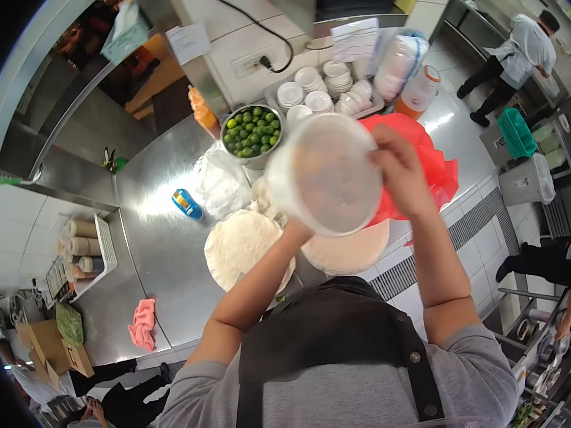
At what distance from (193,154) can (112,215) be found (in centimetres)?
47.3

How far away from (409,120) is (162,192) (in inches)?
32.11

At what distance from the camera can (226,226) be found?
63.3cm

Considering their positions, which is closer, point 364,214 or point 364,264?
point 364,214

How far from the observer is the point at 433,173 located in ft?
1.34

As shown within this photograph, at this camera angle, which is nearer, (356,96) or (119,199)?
(356,96)

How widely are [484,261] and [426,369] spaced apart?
1.96m

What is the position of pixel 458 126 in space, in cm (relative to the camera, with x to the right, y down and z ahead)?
(187.2, -98.3, 171.4)

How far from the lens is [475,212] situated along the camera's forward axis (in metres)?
1.41

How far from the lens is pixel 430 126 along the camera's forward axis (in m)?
2.09

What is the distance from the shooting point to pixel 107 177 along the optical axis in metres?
0.74

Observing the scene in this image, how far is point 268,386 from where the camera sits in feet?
0.61

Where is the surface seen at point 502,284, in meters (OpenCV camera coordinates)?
(2.014, 0.676, 1.214)

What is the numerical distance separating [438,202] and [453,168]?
92 mm

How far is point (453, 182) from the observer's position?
39.1 centimetres

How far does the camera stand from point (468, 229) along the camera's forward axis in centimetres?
139.3

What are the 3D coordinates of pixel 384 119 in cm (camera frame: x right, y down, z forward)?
(22.8, -22.5, 44.6)

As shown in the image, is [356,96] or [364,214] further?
[356,96]

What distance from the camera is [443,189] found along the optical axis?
429 mm

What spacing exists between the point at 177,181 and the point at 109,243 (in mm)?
406

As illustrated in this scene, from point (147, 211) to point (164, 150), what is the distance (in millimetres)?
237

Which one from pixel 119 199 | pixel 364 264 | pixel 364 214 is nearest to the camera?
pixel 364 214

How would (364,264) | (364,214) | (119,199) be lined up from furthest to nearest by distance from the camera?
(119,199), (364,264), (364,214)
